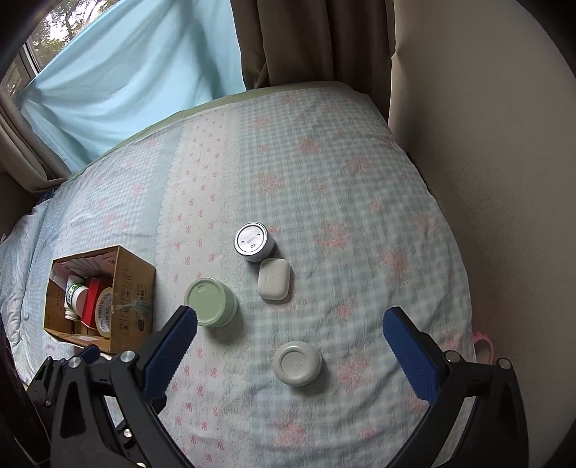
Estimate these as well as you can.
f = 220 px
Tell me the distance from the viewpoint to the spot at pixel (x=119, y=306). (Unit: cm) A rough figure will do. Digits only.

24

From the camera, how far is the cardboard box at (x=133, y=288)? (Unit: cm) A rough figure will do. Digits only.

29

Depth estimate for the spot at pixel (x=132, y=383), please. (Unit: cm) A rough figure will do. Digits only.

5

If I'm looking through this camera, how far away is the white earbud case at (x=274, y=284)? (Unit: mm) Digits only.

295

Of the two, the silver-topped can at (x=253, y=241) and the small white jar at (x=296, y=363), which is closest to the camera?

small white jar

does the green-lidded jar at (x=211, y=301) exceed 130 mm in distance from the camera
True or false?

true

